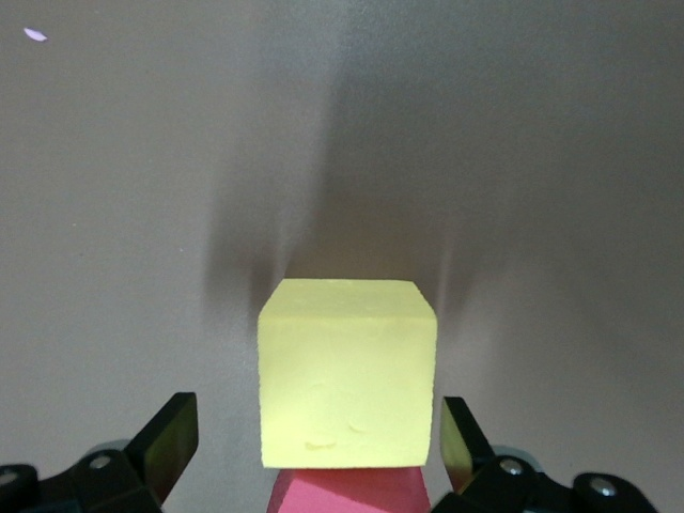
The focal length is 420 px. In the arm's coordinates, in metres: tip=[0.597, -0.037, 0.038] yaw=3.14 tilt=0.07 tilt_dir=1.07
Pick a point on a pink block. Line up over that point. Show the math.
Pink block: at (340, 491)
Where the gripper would land: (319, 417)
Gap right in the picture: about 0.009 m
Gap up in the picture: about -0.024 m
Picture right, in the arm's axes = (cos(yaw), sin(yaw)) = (cos(3.14), sin(3.14)) = (-1.000, 0.002)
Picture up, in the arm's axes = (-sin(yaw), cos(yaw)) = (-0.002, -1.000)
Move = gap right * picture right + gap up * picture up = 0.009 * (-1.000, 0.002) + (-0.024) * (-0.002, -1.000) = (-0.009, 0.024) m
Goal = tip + move = (0.597, -0.037) + (-0.009, 0.024) = (0.588, -0.013) m
Distance to move = sqrt((-0.009)^2 + 0.024^2) = 0.026 m
Lined up already (within 0.02 m)? 0.026 >= 0.02, so no
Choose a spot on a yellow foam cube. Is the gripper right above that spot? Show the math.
Yellow foam cube: at (347, 344)
Where the gripper would land: (319, 417)
Gap right in the picture: about 0.013 m
Gap up in the picture: about 0.035 m
Picture right, in the arm's axes = (cos(yaw), sin(yaw)) = (cos(3.14), sin(3.14)) = (-1.000, 0.002)
Picture up, in the arm's axes = (-sin(yaw), cos(yaw)) = (-0.002, -1.000)
Move = gap right * picture right + gap up * picture up = 0.013 * (-1.000, 0.002) + 0.035 * (-0.002, -1.000) = (-0.013, -0.035) m
Goal = tip + move = (0.597, -0.037) + (-0.013, -0.035) = (0.584, -0.072) m
Distance to move = sqrt((-0.013)^2 + (-0.035)^2) = 0.037 m
Lined up (within 0.02 m)? 0.037 >= 0.02, so no
